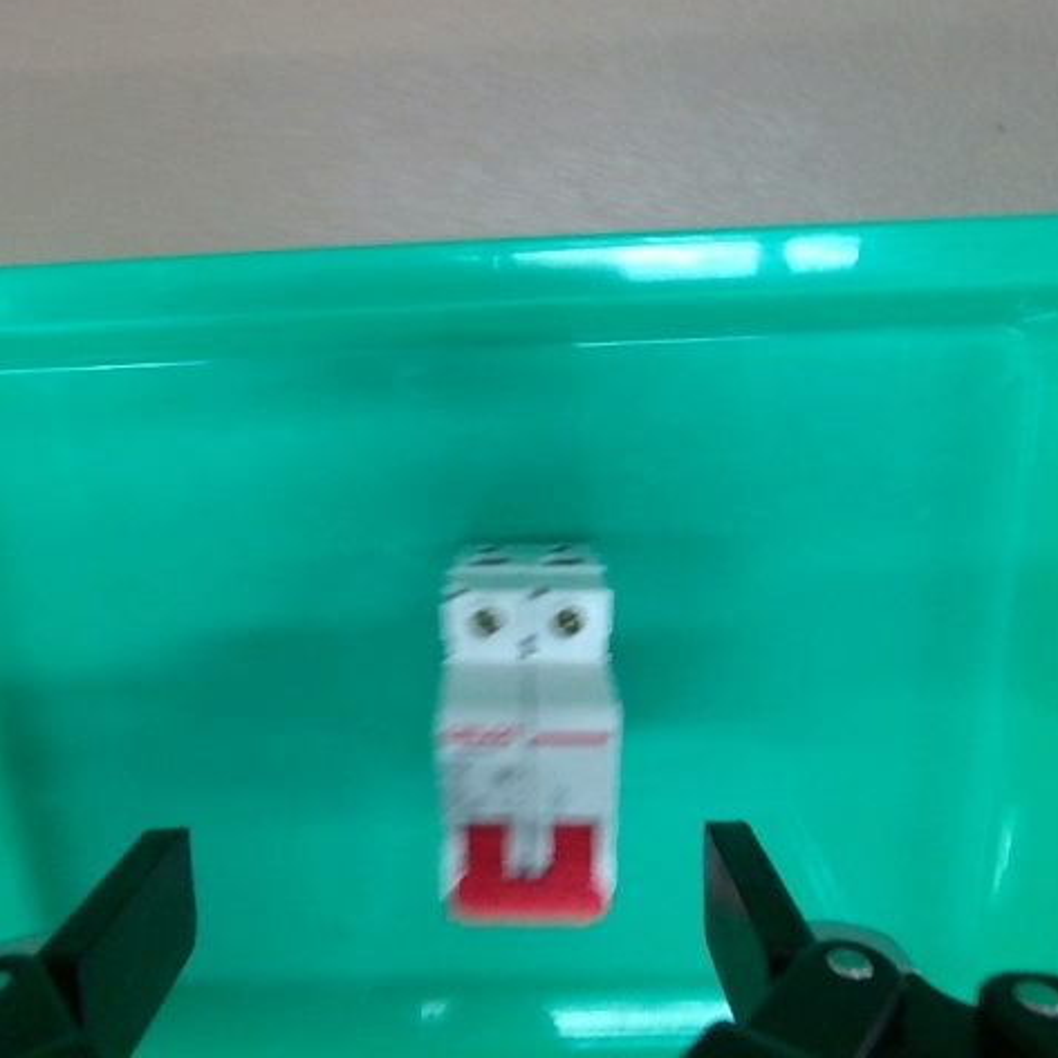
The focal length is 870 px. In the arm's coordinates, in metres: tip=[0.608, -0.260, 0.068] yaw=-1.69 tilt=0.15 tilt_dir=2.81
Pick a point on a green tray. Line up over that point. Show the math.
Green tray: pixel (128, 518)
Spot straight below the gripper: (452, 807)
Offset right in the picture ≈ -0.090 m
Offset up in the picture ≈ 0.043 m
Picture right, in the arm's axes = (cos(yaw), sin(yaw)) = (cos(-1.69), sin(-1.69)) = (-0.119, -0.993)
Picture up, in the arm's axes = (-sin(yaw), cos(yaw)) = (0.993, -0.119)
Move = offset right × picture right + offset up × picture up = -0.090 × (-0.119, -0.993) + 0.043 × (0.993, -0.119) = (0.053, 0.084) m
Goal = tip + move = (0.608, -0.260) + (0.053, 0.084) = (0.661, -0.176) m
Length of the move = √(0.053² + 0.084²) = 0.099 m
Lined up to begin with (within 0.02 m)? 0.099 ≥ 0.02, so no
